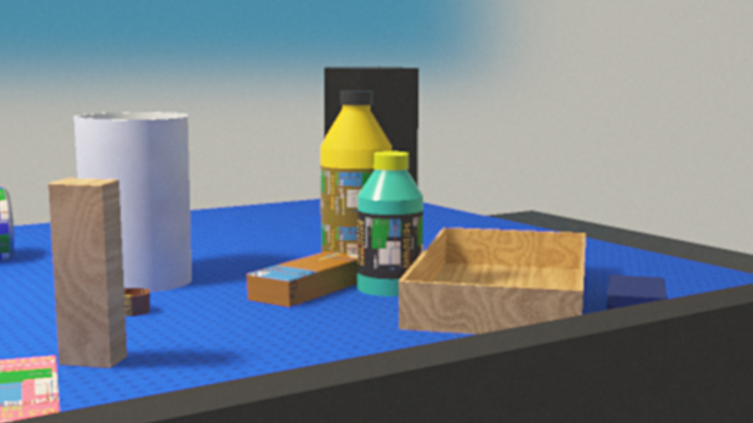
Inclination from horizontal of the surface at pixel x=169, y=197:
89 deg
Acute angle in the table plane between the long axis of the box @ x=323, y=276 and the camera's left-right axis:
57 deg
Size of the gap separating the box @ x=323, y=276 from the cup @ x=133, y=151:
82 mm
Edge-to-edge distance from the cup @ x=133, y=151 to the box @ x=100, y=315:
179 mm
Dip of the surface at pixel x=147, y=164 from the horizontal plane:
90 deg
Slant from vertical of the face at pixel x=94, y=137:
0 deg
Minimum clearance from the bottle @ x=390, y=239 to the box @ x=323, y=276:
4 mm
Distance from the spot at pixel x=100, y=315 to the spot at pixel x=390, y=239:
287 mm
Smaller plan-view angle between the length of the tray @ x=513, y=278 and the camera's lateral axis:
78 deg
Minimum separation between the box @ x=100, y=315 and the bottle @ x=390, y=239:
253 mm
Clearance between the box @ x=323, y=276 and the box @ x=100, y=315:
172 mm
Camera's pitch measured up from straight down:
81 deg
